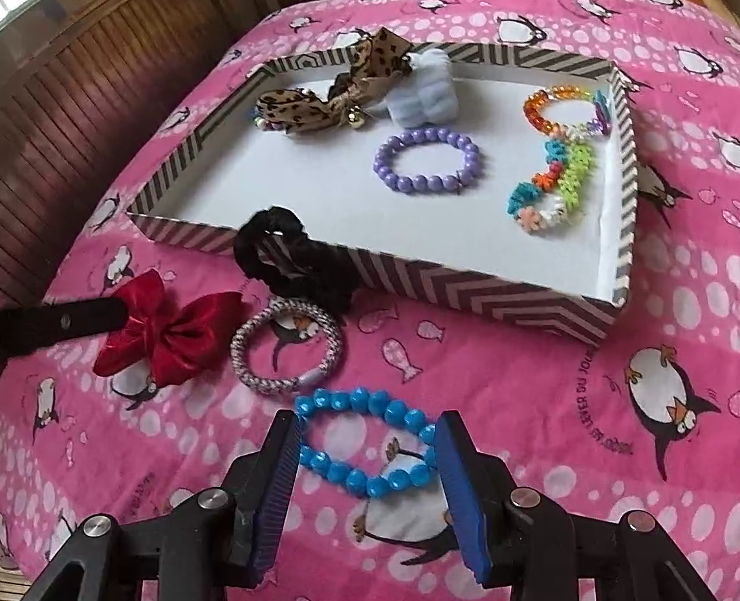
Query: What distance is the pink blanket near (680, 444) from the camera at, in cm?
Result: 12.5 cm or so.
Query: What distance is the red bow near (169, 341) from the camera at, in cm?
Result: 20.9 cm or so.
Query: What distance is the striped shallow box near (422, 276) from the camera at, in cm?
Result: 17.1 cm or so.
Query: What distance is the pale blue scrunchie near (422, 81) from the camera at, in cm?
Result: 24.4 cm or so.
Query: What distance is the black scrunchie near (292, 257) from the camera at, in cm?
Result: 18.3 cm or so.
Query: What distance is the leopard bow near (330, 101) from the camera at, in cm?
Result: 29.0 cm or so.
